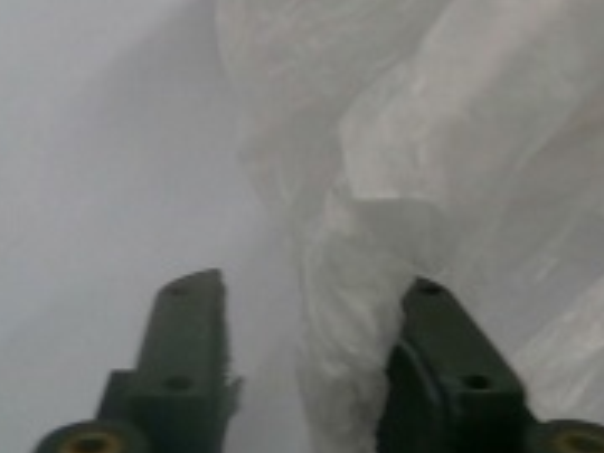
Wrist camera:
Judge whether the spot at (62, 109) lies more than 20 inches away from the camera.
no
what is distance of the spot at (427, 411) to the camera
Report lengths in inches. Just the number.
3.1
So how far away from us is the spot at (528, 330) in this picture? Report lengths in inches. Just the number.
5.6
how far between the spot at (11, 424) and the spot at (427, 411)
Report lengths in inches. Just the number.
3.4
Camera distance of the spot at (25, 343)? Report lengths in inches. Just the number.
5.5
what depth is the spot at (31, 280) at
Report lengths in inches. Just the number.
5.9
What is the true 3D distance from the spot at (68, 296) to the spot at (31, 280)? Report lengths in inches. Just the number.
0.3
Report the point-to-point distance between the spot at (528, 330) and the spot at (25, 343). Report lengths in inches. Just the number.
3.9
